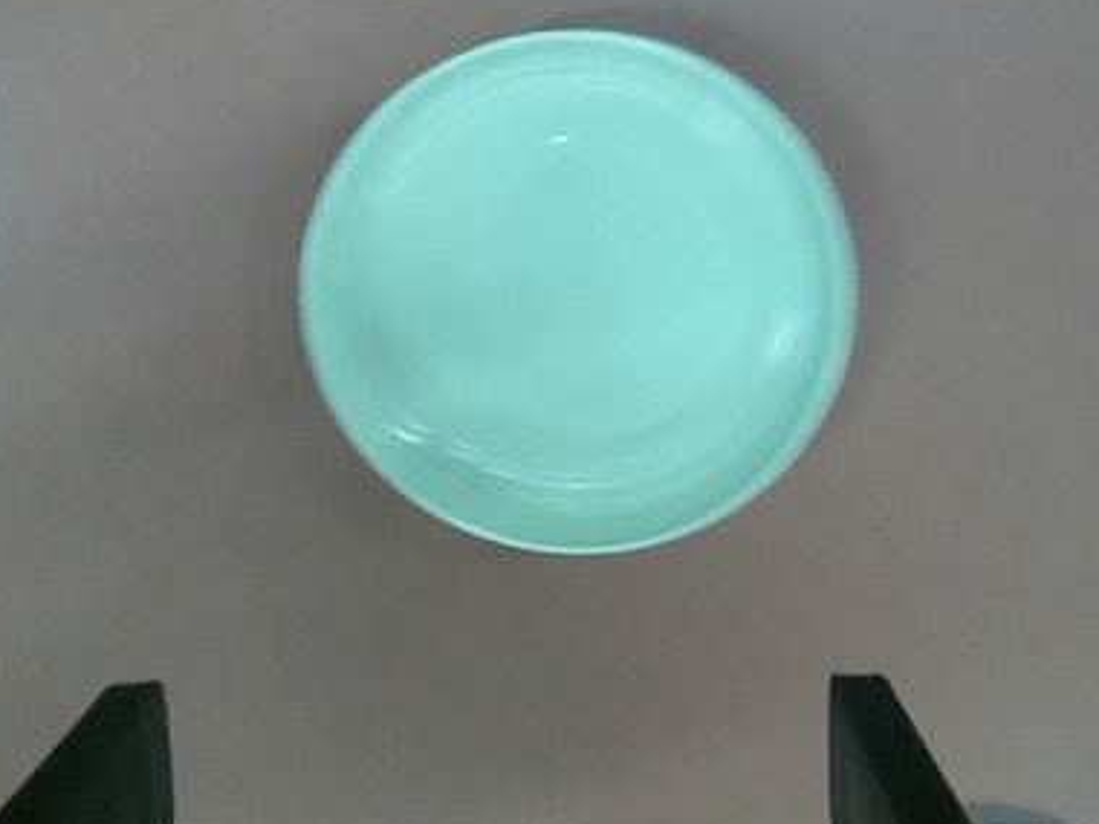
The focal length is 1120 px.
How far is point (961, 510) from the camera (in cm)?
44.6
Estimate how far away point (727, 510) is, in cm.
42.3
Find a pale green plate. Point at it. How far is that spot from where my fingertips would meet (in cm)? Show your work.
Where the fingertips would meet: at (500, 698), depth ≈ 16.4 cm
Pale green plate: at (576, 287), depth ≈ 42.4 cm
Forward = object depth - fingertip depth = 42.4 - 16.4 = 26.0 cm
Right of the fingertips ≈ 1.2 cm
Down from the fingertips ≈ -6.1 cm
Straight-line distance = sqrt(forward^2 + right^2 + down^2) = sqrt(26.0^2 + 1.2^2 + (-6.1)^2) = 26.7 cm
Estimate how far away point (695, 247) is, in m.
0.416
